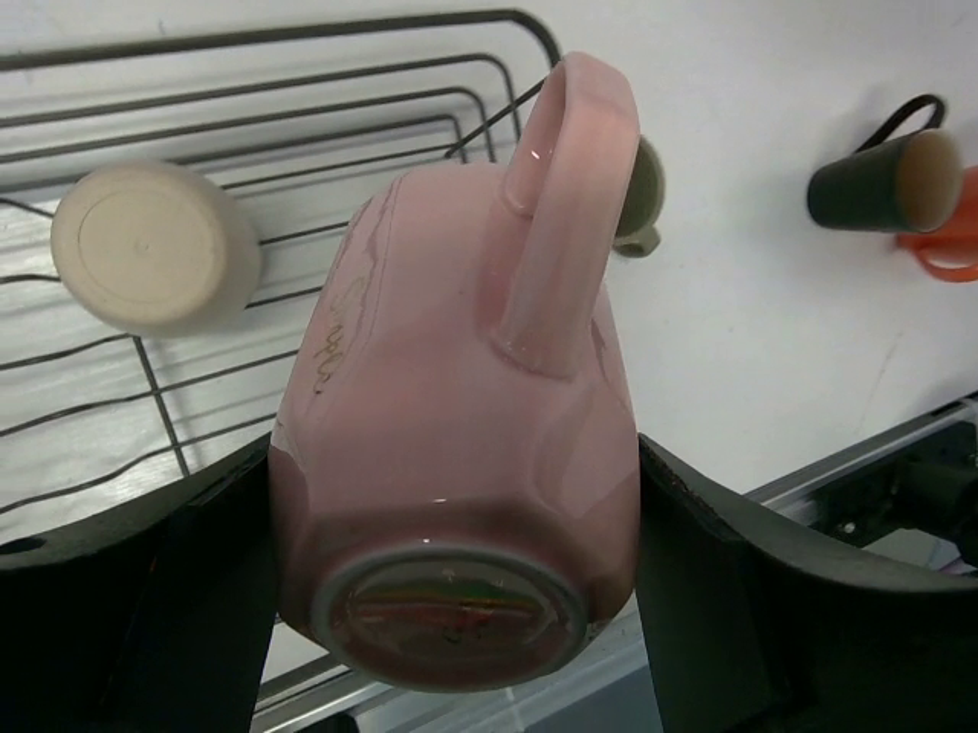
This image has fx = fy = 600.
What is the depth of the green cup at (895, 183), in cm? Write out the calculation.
Actual size ≈ 7.6 cm
Edge pixels: (865, 144), (931, 230)
Size in the image = √((931 - 865)² + (230 - 144)²) = 108 px
Distance from the camera = focal length × actual size / size in the image = 600 × 7.6 / 108 = 42.2 cm
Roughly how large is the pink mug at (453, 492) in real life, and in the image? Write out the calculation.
Actual size ≈ 11.3 cm
Edge pixels: (453, 164), (453, 689)
Size in the image = 689 - 164 = 525 px
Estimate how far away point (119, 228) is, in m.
0.19
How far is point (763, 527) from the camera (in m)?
0.09
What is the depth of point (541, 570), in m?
0.09
